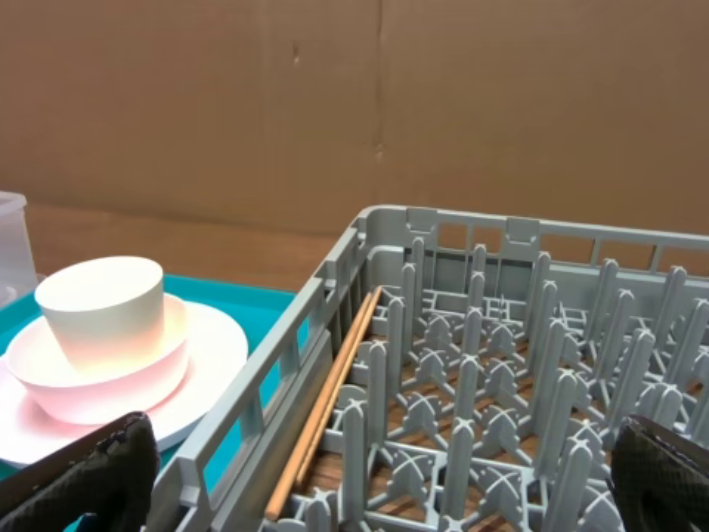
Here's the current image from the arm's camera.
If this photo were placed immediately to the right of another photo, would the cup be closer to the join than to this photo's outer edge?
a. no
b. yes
b.
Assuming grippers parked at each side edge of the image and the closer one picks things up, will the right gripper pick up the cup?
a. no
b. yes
a.
